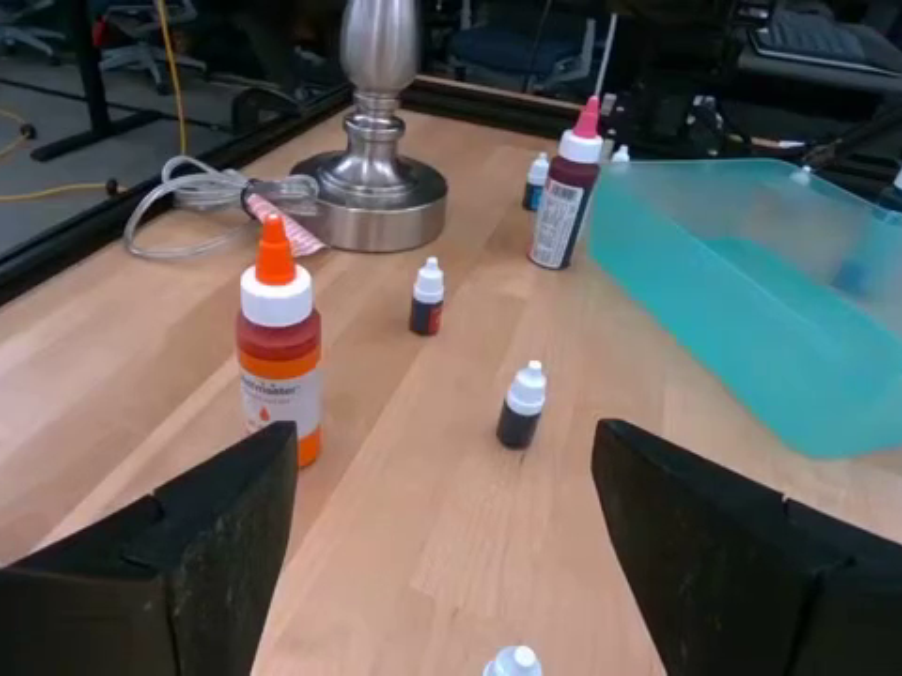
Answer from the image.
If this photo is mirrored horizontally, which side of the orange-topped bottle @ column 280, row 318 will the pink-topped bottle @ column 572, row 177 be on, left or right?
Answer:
Left.
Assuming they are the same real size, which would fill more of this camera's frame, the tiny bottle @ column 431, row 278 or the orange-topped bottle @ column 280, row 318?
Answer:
The orange-topped bottle.
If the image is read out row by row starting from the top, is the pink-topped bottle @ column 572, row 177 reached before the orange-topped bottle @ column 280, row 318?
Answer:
Yes.
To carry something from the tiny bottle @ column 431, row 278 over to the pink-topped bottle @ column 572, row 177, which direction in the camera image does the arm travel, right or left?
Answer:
Right.
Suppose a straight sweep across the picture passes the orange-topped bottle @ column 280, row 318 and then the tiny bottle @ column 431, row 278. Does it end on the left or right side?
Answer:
Right.
